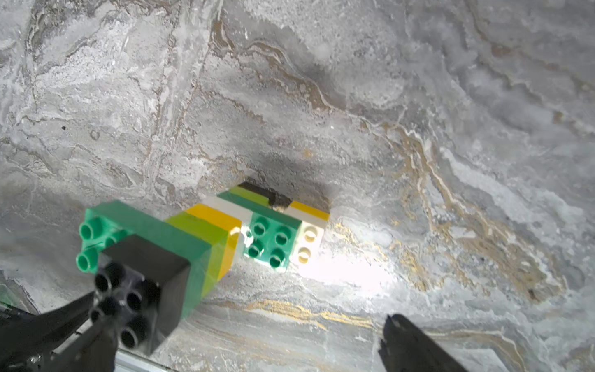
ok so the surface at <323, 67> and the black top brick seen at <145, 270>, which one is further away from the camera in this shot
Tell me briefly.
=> The surface at <323, 67>, by depth.
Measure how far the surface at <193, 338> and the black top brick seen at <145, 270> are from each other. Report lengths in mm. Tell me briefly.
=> I'd say 230 mm.
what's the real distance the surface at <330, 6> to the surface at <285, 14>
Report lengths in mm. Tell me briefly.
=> Approximately 35 mm.
